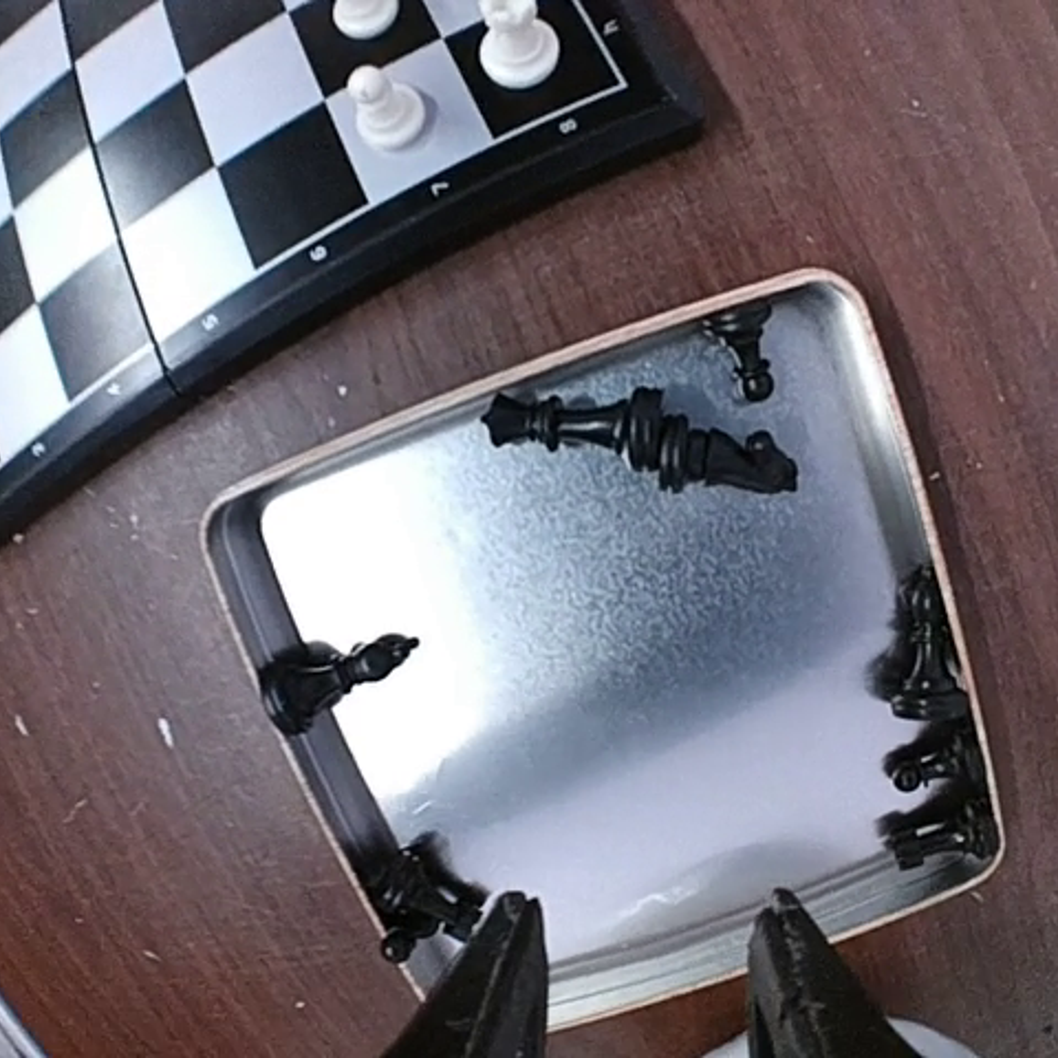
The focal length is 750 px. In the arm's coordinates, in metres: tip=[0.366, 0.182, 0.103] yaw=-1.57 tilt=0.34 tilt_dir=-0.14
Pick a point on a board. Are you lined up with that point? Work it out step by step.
Board: at (153, 186)
Where the gripper would land: (626, 712)
Error right in the picture ≈ -0.117 m
Error up in the picture ≈ 0.137 m
Picture right, in the arm's axes = (cos(yaw), sin(yaw)) = (cos(-1.57), sin(-1.57)) = (0.001, -1.000)
Picture up, in the arm's axes = (-sin(yaw), cos(yaw)) = (1.000, 0.001)
Move = error right × picture right + error up × picture up = -0.117 × (0.001, -1.000) + 0.137 × (1.000, 0.001) = (0.137, 0.117) m
Target = tip + move = (0.366, 0.182) + (0.137, 0.117) = (0.503, 0.299) m
Length of the move = √(0.137² + 0.117²) = 0.180 m
Lined up (within 0.02 m)? 0.180 ≥ 0.02, so no
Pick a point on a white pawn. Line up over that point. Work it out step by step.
White pawn: at (521, 42)
Where the gripper would land: (626, 712)
Error right in the picture ≈ -0.020 m
Error up in the picture ≈ 0.155 m
Picture right, in the arm's axes = (cos(yaw), sin(yaw)) = (cos(-1.57), sin(-1.57)) = (0.001, -1.000)
Picture up, in the arm's axes = (-sin(yaw), cos(yaw)) = (1.000, 0.001)
Move = error right × picture right + error up × picture up = -0.020 × (0.001, -1.000) + 0.155 × (1.000, 0.001) = (0.155, 0.020) m
Target = tip + move = (0.366, 0.182) + (0.155, 0.020) = (0.521, 0.202) m
Length of the move = √(0.155² + 0.020²) = 0.156 m
Lined up before moving (within 0.02 m)? 0.156 ≥ 0.02, so no
